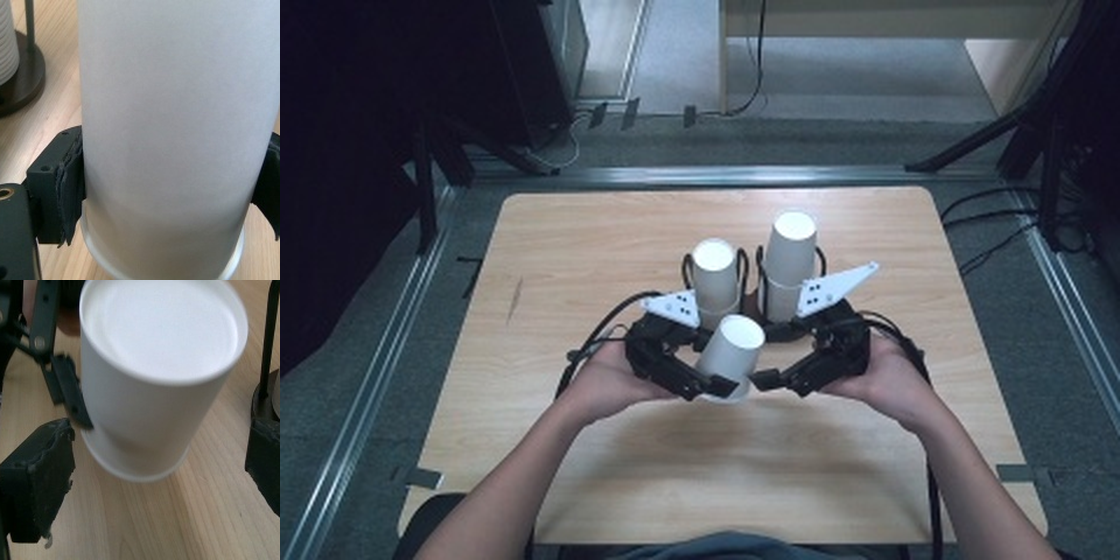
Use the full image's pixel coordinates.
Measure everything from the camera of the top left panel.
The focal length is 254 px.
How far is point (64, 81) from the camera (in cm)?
24.2
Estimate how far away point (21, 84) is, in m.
0.215
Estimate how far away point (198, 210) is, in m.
0.072
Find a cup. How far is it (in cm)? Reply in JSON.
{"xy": [171, 134], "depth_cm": 6.1}
